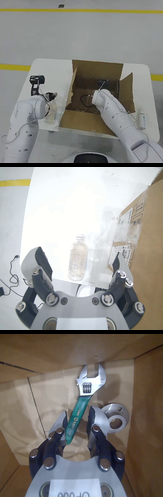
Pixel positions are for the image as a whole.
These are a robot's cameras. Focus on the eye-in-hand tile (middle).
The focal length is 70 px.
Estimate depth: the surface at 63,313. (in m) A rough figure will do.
0.05 metres
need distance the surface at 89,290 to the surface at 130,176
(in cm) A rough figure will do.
57 centimetres
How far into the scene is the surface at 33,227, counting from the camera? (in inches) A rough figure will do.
13 inches
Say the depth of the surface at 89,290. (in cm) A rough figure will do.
39 centimetres
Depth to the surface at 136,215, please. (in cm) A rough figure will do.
16 centimetres
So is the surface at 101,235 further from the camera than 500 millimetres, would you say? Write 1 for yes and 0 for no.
0
